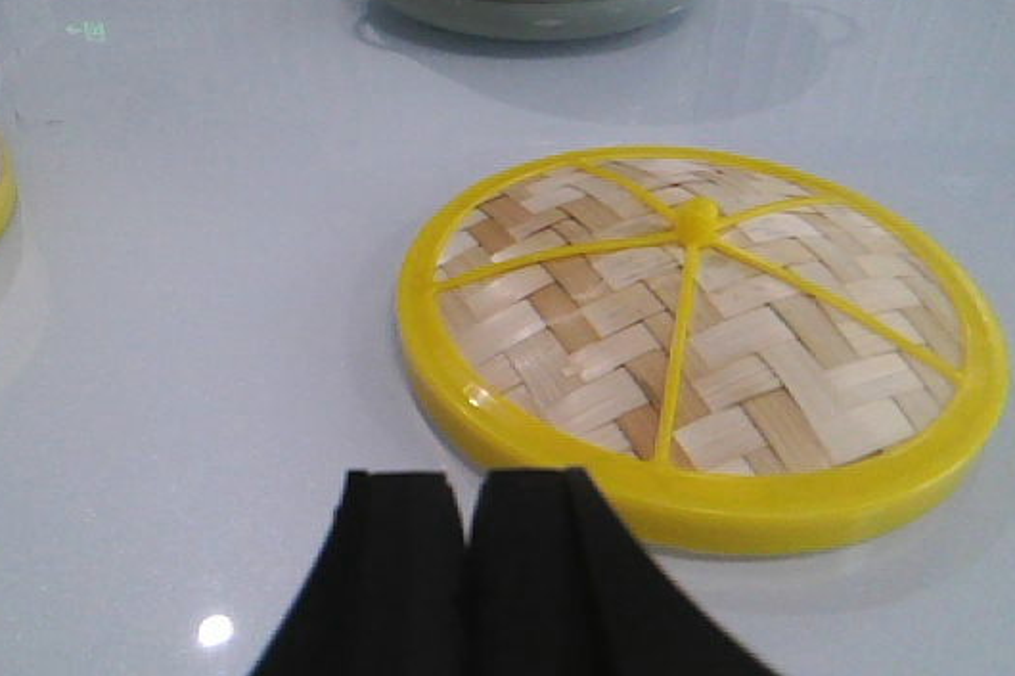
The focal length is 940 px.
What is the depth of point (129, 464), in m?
0.31
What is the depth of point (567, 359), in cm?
31.2
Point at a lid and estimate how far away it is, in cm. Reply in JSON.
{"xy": [707, 328], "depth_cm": 31.4}
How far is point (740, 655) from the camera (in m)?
0.07
